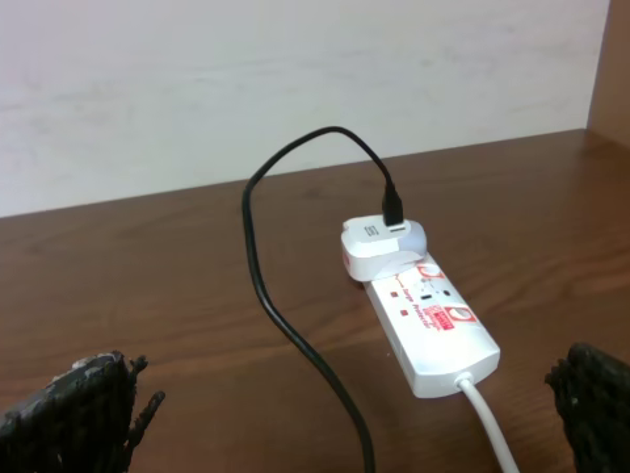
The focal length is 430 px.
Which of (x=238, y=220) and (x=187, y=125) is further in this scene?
(x=187, y=125)

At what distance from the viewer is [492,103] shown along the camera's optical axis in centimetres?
63.6

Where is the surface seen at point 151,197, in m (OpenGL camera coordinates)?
(-0.227, 0.054, -0.604)

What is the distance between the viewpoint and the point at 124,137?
0.570 metres

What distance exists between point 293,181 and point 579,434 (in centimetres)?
53.6

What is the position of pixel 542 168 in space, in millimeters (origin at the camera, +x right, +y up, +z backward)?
(311, 92, -563)

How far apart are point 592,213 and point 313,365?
0.362 meters

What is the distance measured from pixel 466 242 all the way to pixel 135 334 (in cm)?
32.4

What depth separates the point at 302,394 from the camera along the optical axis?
0.294 metres

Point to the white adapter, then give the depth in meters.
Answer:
[382,246], 0.344 meters

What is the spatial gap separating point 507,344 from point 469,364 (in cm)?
5.9

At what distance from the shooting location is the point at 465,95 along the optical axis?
0.622 m

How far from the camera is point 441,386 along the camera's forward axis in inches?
10.81

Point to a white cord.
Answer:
[487,419]

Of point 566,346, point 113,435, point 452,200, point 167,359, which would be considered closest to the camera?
point 113,435

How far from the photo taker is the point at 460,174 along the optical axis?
0.571 m

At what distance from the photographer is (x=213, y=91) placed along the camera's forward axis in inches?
22.06

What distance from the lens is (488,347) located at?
28.4 centimetres

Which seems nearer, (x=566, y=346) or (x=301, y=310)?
(x=566, y=346)
